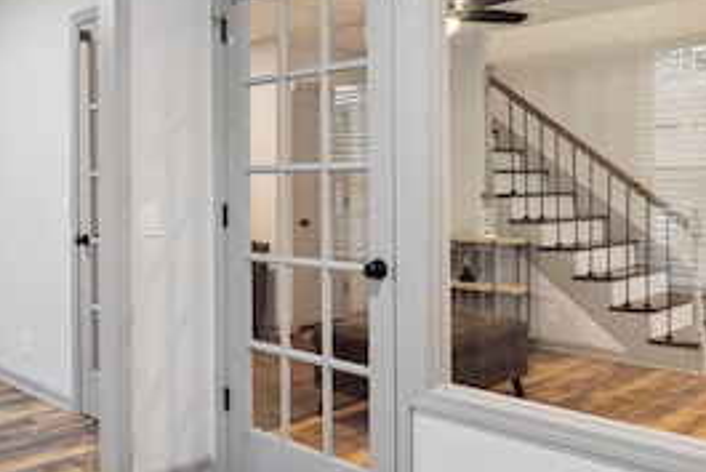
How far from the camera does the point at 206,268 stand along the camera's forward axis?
10.5 ft

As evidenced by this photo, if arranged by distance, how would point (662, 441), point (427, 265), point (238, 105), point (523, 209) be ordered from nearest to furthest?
point (662, 441) → point (427, 265) → point (238, 105) → point (523, 209)

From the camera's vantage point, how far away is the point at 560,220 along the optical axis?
4470 mm

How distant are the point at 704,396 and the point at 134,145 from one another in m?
2.18

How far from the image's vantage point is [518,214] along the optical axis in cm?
426

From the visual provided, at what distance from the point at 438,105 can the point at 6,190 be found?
10.8 ft

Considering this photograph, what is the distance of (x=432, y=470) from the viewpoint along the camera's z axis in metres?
2.55

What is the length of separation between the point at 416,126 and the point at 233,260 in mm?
1045

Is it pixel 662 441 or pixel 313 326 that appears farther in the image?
pixel 313 326

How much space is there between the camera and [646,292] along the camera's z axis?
4003 millimetres

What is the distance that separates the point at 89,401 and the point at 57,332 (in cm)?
48

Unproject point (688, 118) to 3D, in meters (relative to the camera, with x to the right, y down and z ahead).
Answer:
(1.43, -0.53, 3.62)

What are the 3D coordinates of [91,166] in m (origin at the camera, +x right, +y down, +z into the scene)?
(-1.46, -0.39, 3.89)

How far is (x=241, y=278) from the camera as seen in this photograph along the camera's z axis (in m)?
3.10

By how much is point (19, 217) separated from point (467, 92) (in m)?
3.00

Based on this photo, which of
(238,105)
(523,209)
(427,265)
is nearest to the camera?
(427,265)

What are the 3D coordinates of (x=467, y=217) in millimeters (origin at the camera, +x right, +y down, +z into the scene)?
(403, -76, 2951)

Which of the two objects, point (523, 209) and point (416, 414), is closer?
point (416, 414)

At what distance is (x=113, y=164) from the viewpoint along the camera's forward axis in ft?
9.43

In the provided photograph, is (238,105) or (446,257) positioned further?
(238,105)

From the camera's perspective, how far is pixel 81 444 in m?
3.57

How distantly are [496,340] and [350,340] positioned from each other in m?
0.63

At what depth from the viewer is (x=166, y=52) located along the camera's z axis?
119 inches
